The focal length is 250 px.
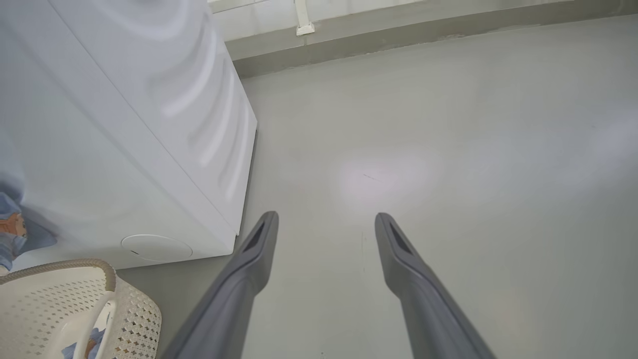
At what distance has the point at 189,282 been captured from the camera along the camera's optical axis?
42.5 cm

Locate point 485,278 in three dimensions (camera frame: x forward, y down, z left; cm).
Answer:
(33.6, 14.0, -23.6)

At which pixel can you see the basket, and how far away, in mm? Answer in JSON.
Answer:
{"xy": [134, 314], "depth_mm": 328}

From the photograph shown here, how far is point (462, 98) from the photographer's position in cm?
59.0

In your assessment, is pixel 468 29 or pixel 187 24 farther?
pixel 468 29

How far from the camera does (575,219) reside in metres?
0.356

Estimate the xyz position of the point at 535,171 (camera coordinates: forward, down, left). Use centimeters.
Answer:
(42.3, -1.4, -38.9)

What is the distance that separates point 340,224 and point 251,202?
0.197 m

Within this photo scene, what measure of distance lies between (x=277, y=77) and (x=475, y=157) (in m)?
0.662

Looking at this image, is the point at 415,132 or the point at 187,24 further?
the point at 415,132

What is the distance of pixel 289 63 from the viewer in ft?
2.766

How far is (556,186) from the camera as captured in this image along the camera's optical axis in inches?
15.63

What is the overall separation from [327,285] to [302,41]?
781 mm

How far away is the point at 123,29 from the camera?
251 mm

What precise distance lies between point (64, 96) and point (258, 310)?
347 mm

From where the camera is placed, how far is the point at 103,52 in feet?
0.737

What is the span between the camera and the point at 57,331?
1.326 ft

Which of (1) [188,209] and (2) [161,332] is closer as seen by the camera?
(1) [188,209]
